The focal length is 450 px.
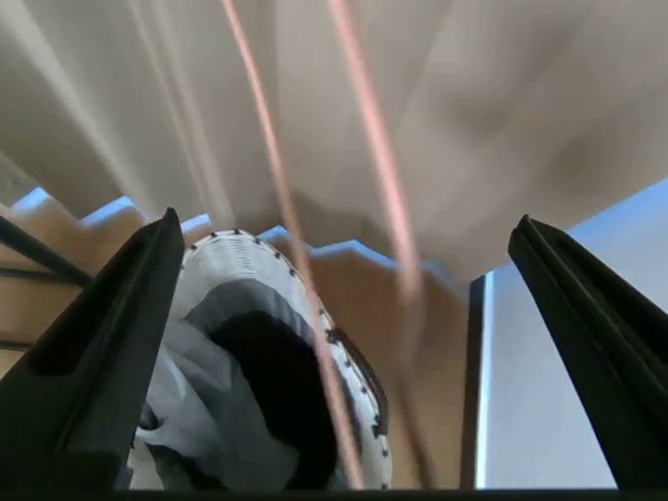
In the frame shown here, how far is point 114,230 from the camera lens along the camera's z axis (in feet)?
3.29

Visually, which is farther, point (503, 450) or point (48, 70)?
point (503, 450)

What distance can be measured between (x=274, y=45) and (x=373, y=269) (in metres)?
0.64

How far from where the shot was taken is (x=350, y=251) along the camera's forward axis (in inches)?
41.65

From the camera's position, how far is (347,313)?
102.7cm

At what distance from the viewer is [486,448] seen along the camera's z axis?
89.9 centimetres

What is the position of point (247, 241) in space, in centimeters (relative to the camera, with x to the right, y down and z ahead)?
(-12.0, -1.2, 62.6)

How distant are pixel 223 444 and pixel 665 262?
28.21 inches

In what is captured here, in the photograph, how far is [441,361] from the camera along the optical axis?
102.6 cm

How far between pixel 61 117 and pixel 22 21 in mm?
201

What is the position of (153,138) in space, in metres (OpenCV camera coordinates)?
(-0.287, -0.178, 0.714)

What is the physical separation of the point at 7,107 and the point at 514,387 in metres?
0.95

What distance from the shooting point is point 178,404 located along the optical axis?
0.57 m

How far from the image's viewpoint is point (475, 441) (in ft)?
3.05

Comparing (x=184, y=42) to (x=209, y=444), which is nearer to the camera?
(x=184, y=42)

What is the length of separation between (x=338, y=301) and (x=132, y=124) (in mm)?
566

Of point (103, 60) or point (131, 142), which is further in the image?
point (131, 142)

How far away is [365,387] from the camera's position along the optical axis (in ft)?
1.83

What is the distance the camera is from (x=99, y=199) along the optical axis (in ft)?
3.14

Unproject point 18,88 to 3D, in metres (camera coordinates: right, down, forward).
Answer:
(-0.425, -0.219, 0.594)

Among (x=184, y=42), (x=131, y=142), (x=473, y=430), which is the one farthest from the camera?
(x=473, y=430)

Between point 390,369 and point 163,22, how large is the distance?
31.39 inches

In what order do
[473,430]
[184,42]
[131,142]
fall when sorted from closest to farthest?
[184,42] → [131,142] → [473,430]
